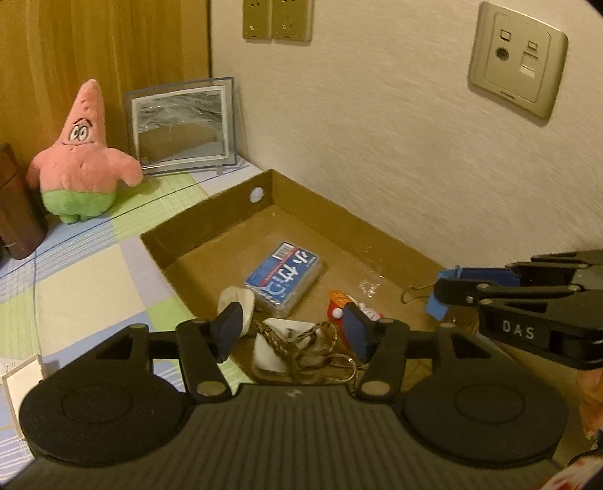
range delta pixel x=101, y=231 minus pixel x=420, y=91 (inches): 6.1
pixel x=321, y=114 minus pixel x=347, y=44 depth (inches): 3.4
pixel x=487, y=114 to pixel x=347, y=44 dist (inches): 7.0
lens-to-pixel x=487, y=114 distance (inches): 7.5
